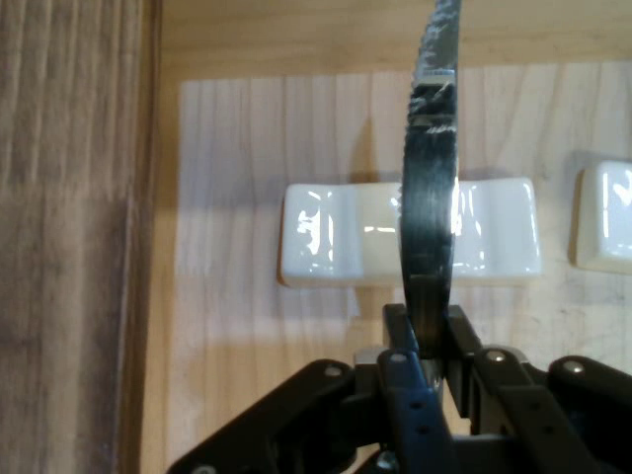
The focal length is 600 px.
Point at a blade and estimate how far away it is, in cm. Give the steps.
Position in the image: (429, 182)
Opposite edges: (403, 178), (455, 179)
Size in the image = sqrt((455 - 403)^2 + (179 - 178)^2) = 52 px
True size ≈ 1.3 cm
Depth = focal length * true size / size in the image = 600 * 1.3 / 52 = 15.0 cm
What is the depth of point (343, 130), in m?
0.28
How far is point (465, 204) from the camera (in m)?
0.24
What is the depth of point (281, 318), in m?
0.26
